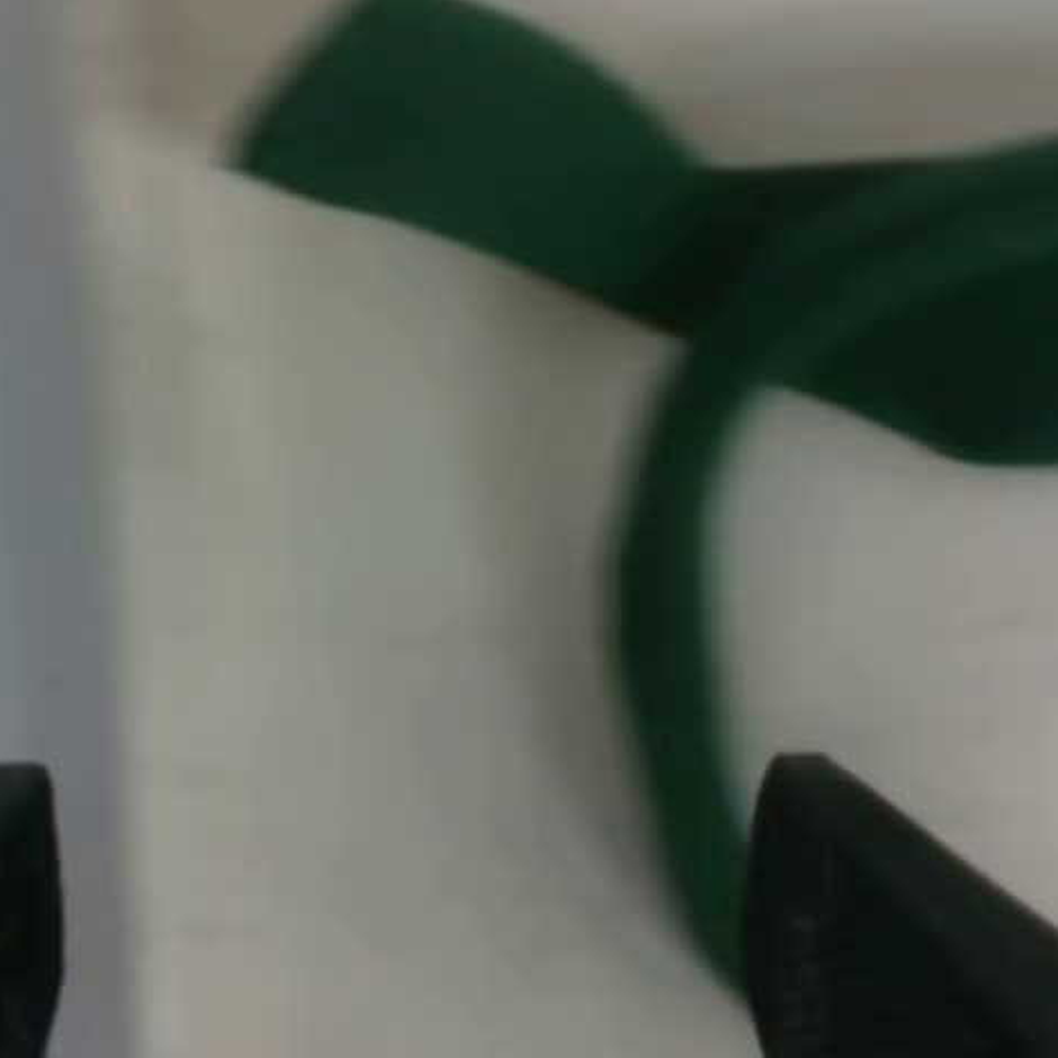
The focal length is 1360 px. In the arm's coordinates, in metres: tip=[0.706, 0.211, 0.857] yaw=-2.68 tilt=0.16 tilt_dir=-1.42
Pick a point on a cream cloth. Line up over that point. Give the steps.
Cream cloth: at (374, 653)
Spot straight below the gripper: (347, 529)
Error right in the picture ≈ 0.005 m
Error up in the picture ≈ -0.022 m
Picture right, in the arm's axes = (cos(yaw), sin(yaw)) = (cos(-2.68), sin(-2.68)) = (-0.895, -0.445)
Picture up, in the arm's axes = (-sin(yaw), cos(yaw)) = (0.445, -0.895)
Move = error right * picture right + error up * picture up = 0.005 * (-0.895, -0.445) + (-0.022) * (0.445, -0.895) = (-0.014, 0.017) m
Goal = tip + move = (0.706, 0.211) + (-0.014, 0.017) = (0.692, 0.228) m
Length of the move = sqrt((-0.014)^2 + 0.017^2) = 0.022 m
Lined up before moving (within 0.02 m)? 0.022 >= 0.02, so no
